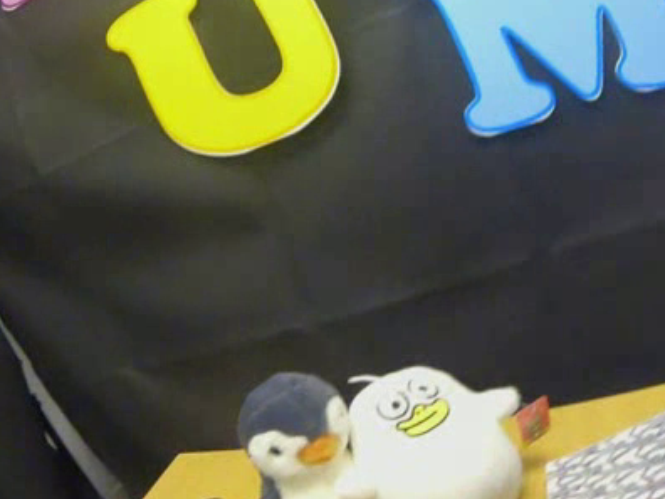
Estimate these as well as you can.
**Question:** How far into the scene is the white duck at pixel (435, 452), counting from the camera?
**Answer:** Maybe 16.3 inches.

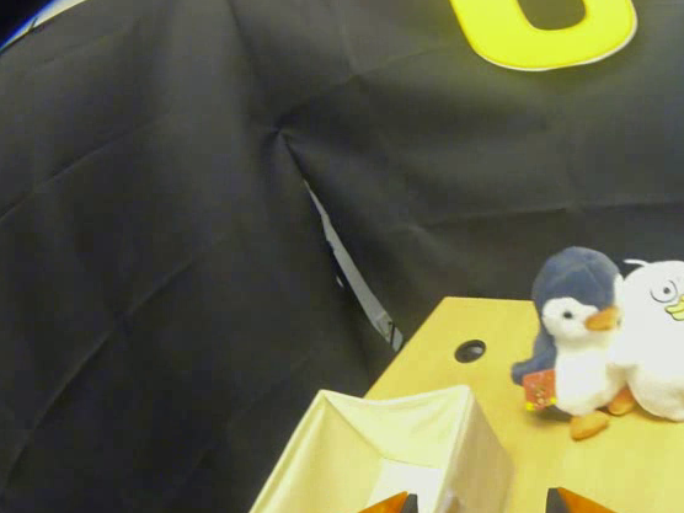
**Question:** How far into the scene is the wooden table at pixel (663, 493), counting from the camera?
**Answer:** Maybe 9.0 inches.

